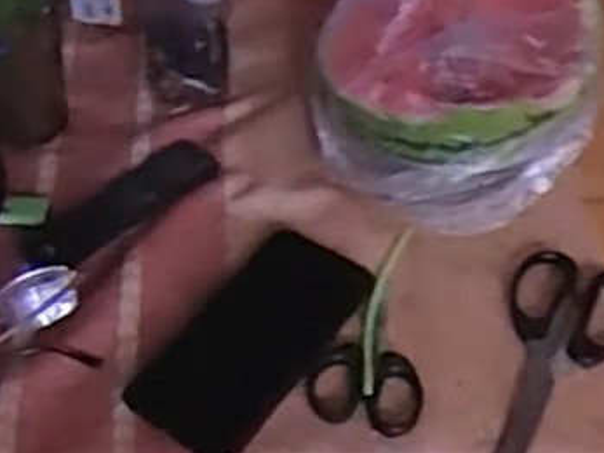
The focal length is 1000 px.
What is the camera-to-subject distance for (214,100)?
2.473ft

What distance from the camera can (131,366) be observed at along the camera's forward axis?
59.2 centimetres

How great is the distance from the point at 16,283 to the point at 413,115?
0.854 ft

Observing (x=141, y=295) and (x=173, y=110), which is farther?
(x=173, y=110)

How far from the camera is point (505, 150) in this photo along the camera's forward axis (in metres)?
0.602

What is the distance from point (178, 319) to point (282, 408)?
0.088 metres

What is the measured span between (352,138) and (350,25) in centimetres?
7.5

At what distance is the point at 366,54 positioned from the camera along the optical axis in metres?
0.626

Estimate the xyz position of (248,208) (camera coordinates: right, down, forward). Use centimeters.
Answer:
(-3.7, -1.3, 68.0)

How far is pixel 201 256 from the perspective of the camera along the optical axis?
651 millimetres

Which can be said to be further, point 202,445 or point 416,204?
point 416,204

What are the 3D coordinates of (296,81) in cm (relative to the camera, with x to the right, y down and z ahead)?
(-0.4, -11.0, 75.4)

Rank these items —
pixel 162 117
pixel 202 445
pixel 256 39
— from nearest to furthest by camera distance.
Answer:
pixel 202 445 < pixel 162 117 < pixel 256 39

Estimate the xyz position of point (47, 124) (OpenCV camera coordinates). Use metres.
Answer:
(-0.189, -0.075, 0.728)

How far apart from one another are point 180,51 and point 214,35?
1.18 inches

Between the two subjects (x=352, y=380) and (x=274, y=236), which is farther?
(x=274, y=236)

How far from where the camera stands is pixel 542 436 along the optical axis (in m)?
0.576

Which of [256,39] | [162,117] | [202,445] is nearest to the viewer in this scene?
[202,445]

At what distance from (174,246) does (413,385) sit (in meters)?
0.176

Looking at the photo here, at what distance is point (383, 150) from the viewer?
0.619 meters

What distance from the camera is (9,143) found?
0.719 meters

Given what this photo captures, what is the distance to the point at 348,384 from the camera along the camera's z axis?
592mm

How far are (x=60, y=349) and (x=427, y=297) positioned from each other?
0.759 ft
